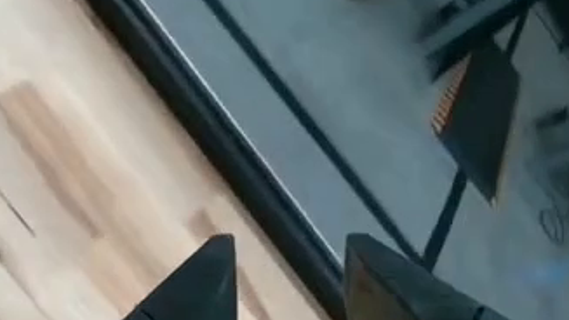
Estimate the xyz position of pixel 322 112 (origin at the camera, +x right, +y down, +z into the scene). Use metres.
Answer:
(0.135, -0.173, 2.068)

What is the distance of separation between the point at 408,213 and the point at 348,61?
66.7 cm

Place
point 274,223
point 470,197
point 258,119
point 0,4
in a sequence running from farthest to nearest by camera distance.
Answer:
point 470,197
point 258,119
point 274,223
point 0,4

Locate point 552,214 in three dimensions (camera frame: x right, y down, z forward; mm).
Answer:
(1431, 296, 3134)

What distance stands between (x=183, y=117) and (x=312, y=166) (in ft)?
5.03

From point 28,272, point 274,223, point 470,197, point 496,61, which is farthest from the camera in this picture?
point 496,61

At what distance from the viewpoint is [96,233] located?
285 mm

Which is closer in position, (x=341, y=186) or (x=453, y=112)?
(x=341, y=186)

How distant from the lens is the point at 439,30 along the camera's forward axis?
2.92 m

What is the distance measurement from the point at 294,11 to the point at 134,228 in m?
2.06

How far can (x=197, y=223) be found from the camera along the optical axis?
0.34 metres

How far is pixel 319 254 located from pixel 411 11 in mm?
2860

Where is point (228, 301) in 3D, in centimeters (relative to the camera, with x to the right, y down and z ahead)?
(-0.8, 2.0, 7.9)

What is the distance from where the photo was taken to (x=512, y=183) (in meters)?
2.96

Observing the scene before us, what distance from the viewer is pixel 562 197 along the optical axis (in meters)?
3.35

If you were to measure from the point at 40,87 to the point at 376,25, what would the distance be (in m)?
2.52

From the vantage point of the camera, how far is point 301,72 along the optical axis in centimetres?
209.7

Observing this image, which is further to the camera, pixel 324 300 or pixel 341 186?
pixel 341 186

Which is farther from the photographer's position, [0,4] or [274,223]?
[274,223]

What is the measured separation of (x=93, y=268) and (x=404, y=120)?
2.28 m

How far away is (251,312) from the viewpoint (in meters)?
0.34

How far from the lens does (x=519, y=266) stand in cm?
260.4

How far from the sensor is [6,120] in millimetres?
277
